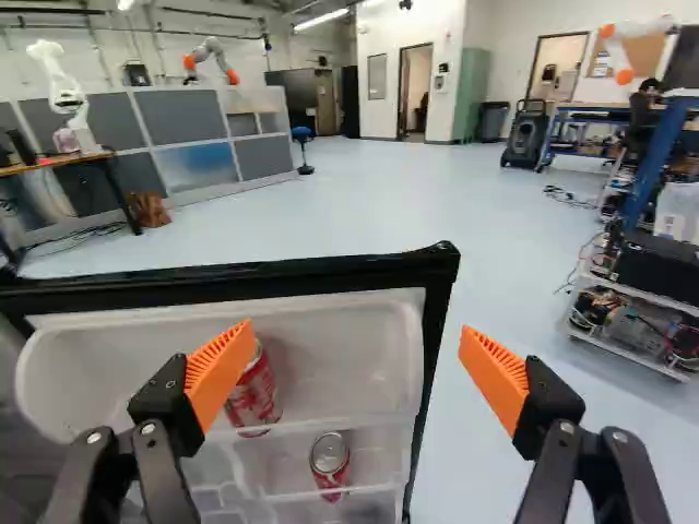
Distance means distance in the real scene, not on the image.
Operator: What's the as-the-crow-flies distance from the spot at pixel (588, 278) to the spot at pixel (416, 38)?
Robot: 22.5 ft
Operator: What's the as-the-crow-flies distance from the spot at pixel (199, 257) to the spot at pixel (94, 419)?
Robot: 6.7 ft
Operator: What's the as-the-crow-flies distance from the spot at pixel (157, 103) to the spot at pixel (507, 58)?
Robot: 20.5 ft
Operator: Estimate the distance from the camera to the spot at pixel (199, 257).
Robot: 6.7 ft
Operator: Which one is more in the foreground, the spot at pixel (416, 38) or the spot at pixel (588, 278)?
Robot: the spot at pixel (588, 278)
Operator: quick check: the spot at pixel (507, 58) or the spot at pixel (104, 108) closer to cam?
Robot: the spot at pixel (104, 108)
Operator: Are the camera and the spot at pixel (94, 419) more than 1.9 ft apart? Yes or no?
Robot: no
Operator: Report the depth value at the spot at pixel (157, 103).
Robot: 8.8 ft
